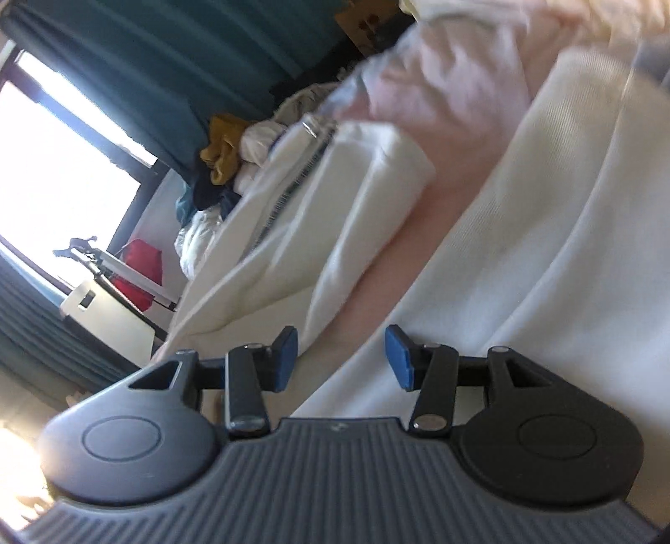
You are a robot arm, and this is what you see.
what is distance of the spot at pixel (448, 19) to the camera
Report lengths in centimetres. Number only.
33.4
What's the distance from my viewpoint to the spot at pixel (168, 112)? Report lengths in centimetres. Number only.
107.1
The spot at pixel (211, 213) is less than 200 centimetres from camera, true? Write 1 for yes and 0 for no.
1
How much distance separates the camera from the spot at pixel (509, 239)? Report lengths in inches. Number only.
5.6
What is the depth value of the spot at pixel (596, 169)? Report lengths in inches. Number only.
4.6
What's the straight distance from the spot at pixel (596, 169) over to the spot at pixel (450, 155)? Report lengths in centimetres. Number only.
11.1
